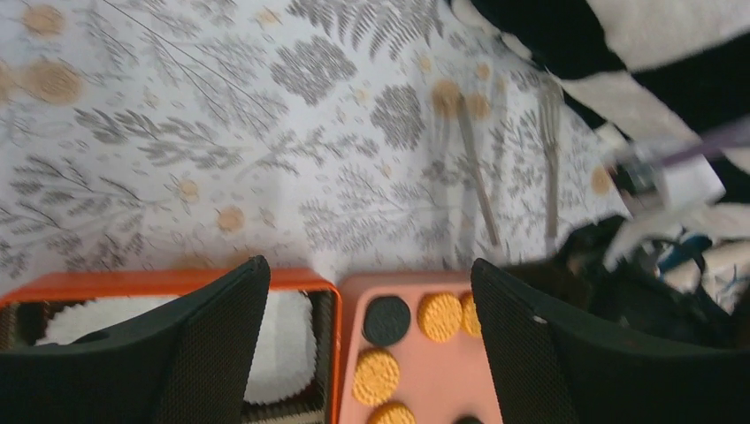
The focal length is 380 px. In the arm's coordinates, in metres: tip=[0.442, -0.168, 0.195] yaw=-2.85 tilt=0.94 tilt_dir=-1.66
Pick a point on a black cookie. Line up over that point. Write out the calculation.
Black cookie: pixel (389, 314)
Spot straight below the gripper: (272, 233)
Gap right in the image ≈ 0.093 m
Gap up in the image ≈ -0.072 m
Image right, in the arm's axes = (cos(yaw), sin(yaw)) = (cos(-2.85), sin(-2.85)) = (-0.958, -0.287)
Image up, in the arm's axes = (-sin(yaw), cos(yaw)) = (0.287, -0.958)
Move = gap right × image right + gap up × image up = 0.093 × (-0.958, -0.287) + (-0.072) × (0.287, -0.958) = (-0.110, 0.042) m
New position = tip + move = (0.442, -0.168) + (-0.110, 0.042) = (0.332, -0.126) m
Distance to move = √((-0.110)² + 0.042²) = 0.118 m
Lined up to begin with (within 0.02 m)? 0.118 ≥ 0.02, so no
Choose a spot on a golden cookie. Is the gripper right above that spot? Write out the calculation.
Golden cookie: pixel (376, 370)
Spot straight below the gripper: (272, 233)
Gap right in the image ≈ 0.082 m
Gap up in the image ≈ -0.121 m
Image right, in the arm's axes = (cos(yaw), sin(yaw)) = (cos(-2.85), sin(-2.85)) = (-0.958, -0.287)
Image up, in the arm's axes = (-sin(yaw), cos(yaw)) = (0.287, -0.958)
Move = gap right × image right + gap up × image up = 0.082 × (-0.958, -0.287) + (-0.121) × (0.287, -0.958) = (-0.113, 0.092) m
New position = tip + move = (0.442, -0.168) + (-0.113, 0.092) = (0.329, -0.076) m
Distance to move = √((-0.113)² + 0.092²) = 0.146 m
Lined up (within 0.02 m)? 0.146 ≥ 0.02, so no
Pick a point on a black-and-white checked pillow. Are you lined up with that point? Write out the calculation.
Black-and-white checked pillow: pixel (646, 57)
Spot straight below the gripper: (272, 233)
Gap right in the image ≈ 0.260 m
Gap up in the image ≈ 0.140 m
Image right, in the arm's axes = (cos(yaw), sin(yaw)) = (cos(-2.85), sin(-2.85)) = (-0.958, -0.287)
Image up, in the arm's axes = (-sin(yaw), cos(yaw)) = (0.287, -0.958)
Move = gap right × image right + gap up × image up = 0.260 × (-0.958, -0.287) + 0.140 × (0.287, -0.958) = (-0.209, -0.209) m
New position = tip + move = (0.442, -0.168) + (-0.209, -0.209) = (0.233, -0.377) m
Distance to move = √((-0.209)² + (-0.209)²) = 0.296 m
Lined up (within 0.02 m)? 0.296 ≥ 0.02, so no
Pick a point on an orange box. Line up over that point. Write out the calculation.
Orange box: pixel (61, 287)
Spot straight below the gripper: (272, 233)
Gap right in the image ≈ -0.129 m
Gap up in the image ≈ -0.024 m
Image right, in the arm's axes = (cos(yaw), sin(yaw)) = (cos(-2.85), sin(-2.85)) = (-0.958, -0.287)
Image up, in the arm's axes = (-sin(yaw), cos(yaw)) = (0.287, -0.958)
Move = gap right × image right + gap up × image up = -0.129 × (-0.958, -0.287) + (-0.024) × (0.287, -0.958) = (0.117, 0.060) m
New position = tip + move = (0.442, -0.168) + (0.117, 0.060) = (0.559, -0.108) m
Distance to move = √(0.117² + 0.060²) = 0.131 m
Lined up to begin with (within 0.02 m)? 0.131 ≥ 0.02, so no
